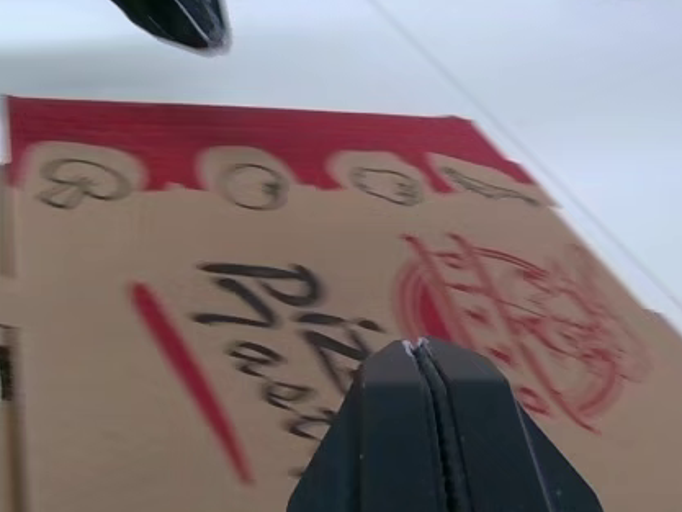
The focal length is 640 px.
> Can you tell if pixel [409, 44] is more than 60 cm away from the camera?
No.
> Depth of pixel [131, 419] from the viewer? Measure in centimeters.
Depth: 13.1 cm.
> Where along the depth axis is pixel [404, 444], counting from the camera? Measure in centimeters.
It's 6.3 cm away.
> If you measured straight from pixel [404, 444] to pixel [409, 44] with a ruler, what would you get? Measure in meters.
Roughly 0.400 m in a straight line.
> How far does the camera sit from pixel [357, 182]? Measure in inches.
It's roughly 8.2 in from the lens.
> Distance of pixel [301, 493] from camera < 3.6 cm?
No.
